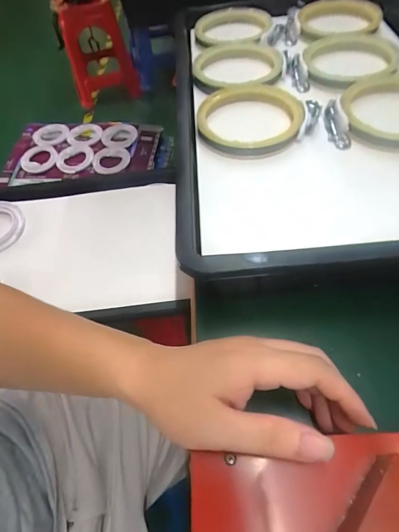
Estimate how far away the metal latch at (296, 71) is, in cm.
45.1
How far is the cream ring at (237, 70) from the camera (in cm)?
45.9
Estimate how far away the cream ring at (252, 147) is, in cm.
39.4
